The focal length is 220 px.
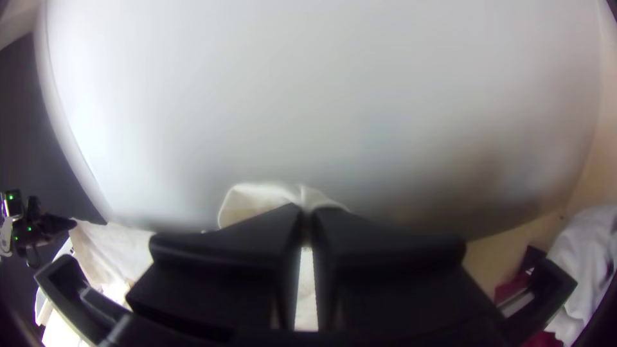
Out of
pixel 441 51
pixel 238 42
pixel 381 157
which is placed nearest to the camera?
pixel 441 51

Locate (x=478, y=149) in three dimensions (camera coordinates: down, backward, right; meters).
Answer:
(0.003, -0.279, 0.273)

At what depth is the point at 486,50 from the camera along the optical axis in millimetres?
207

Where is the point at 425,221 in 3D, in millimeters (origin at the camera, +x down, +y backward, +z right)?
(143, -367, 225)

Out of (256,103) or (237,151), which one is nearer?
(256,103)

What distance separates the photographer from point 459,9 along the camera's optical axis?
19.2 cm

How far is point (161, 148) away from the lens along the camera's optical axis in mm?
403

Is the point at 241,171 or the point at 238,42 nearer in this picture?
the point at 238,42

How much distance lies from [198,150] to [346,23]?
1.089 ft

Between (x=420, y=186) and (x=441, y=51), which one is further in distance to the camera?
(x=420, y=186)

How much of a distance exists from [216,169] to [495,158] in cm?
51.1

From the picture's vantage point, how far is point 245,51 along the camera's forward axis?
274 mm

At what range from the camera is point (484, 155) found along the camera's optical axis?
0.923 feet

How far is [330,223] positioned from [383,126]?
0.839 feet

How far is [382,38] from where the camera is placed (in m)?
0.237

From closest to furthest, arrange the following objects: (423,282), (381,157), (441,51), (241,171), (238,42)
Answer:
(423,282)
(441,51)
(238,42)
(381,157)
(241,171)

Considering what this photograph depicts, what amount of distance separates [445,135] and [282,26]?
274mm

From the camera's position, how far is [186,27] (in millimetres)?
266

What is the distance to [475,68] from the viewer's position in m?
0.224

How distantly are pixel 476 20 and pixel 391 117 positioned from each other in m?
0.192

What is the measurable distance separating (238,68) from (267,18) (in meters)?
0.082

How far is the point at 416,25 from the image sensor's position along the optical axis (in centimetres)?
21.9

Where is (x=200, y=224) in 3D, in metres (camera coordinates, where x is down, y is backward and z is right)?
(0.205, -0.512, -0.288)
